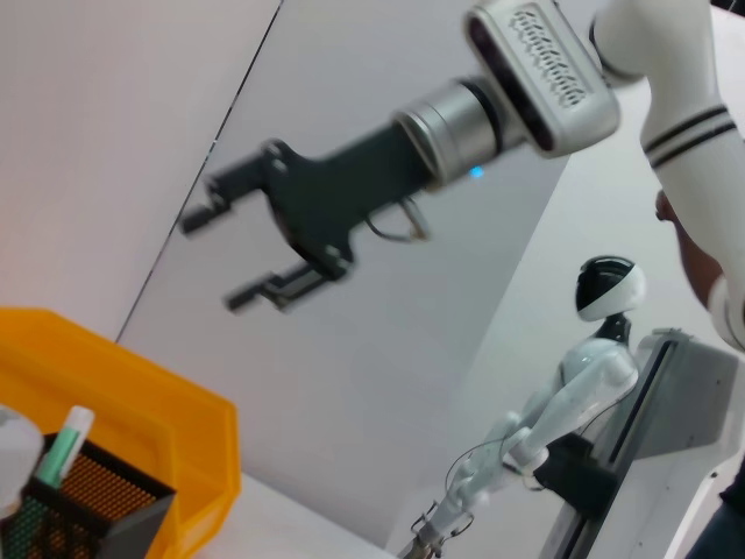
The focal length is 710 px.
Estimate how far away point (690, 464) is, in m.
1.854
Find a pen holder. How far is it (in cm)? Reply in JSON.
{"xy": [105, 489], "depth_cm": 38.4}
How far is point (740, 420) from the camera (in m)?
1.855
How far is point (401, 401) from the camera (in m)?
0.844
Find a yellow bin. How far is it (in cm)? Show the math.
Location: (146, 398)
Opposite edges: (27, 310), (225, 517)
Size in the image = sqrt((225 - 27)^2 + (517 - 310)^2) = 286 px
Physical size ≈ 22.8 cm
Distance from the camera = focal length * physical size / size in the image = 710 * 22.8 / 286 = 56.6 cm
